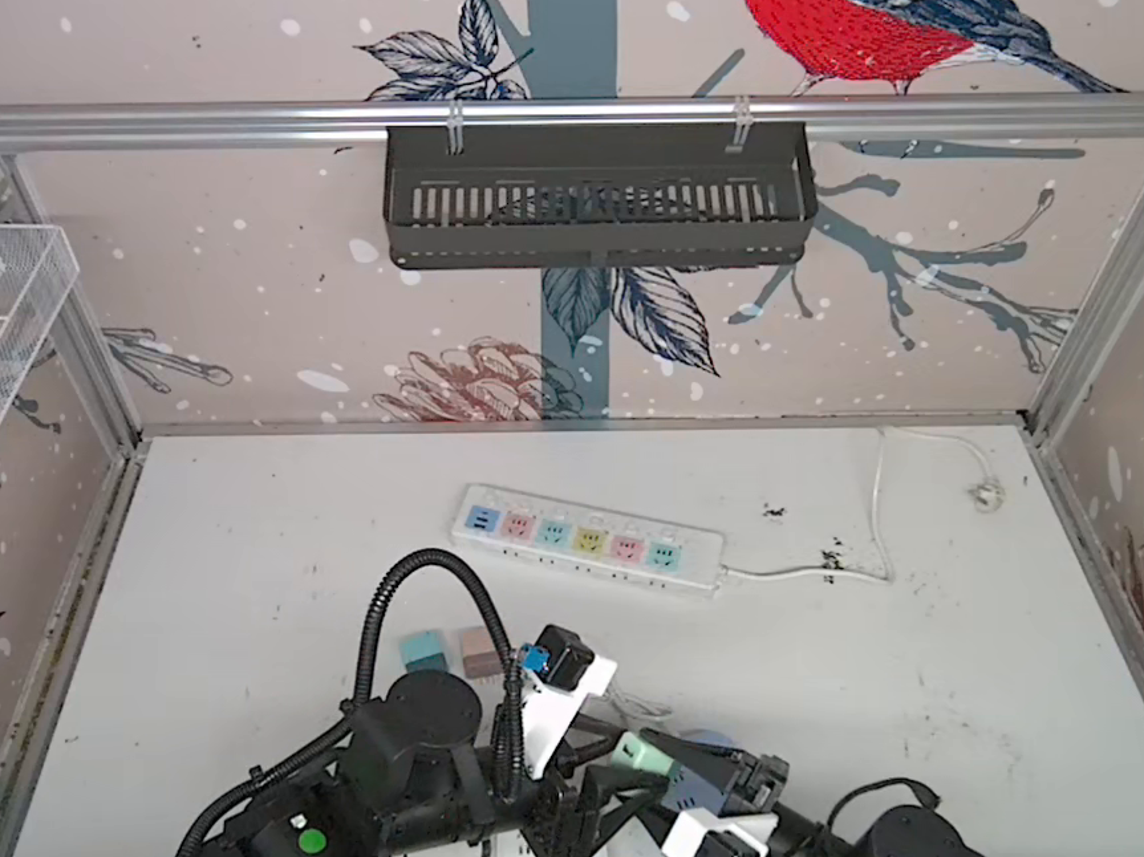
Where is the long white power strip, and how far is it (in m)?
(581, 536), 1.088 m
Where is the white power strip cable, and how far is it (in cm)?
(930, 435), 120.0 cm
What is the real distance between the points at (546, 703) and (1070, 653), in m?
0.680
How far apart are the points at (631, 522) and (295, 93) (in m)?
0.567
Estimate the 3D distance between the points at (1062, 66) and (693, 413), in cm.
54.1
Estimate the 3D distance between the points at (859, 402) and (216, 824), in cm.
98.4
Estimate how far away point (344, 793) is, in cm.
57.7
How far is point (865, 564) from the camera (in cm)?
109.3
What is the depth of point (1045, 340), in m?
1.186
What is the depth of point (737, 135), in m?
0.930
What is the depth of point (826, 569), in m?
1.089
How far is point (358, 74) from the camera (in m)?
0.931
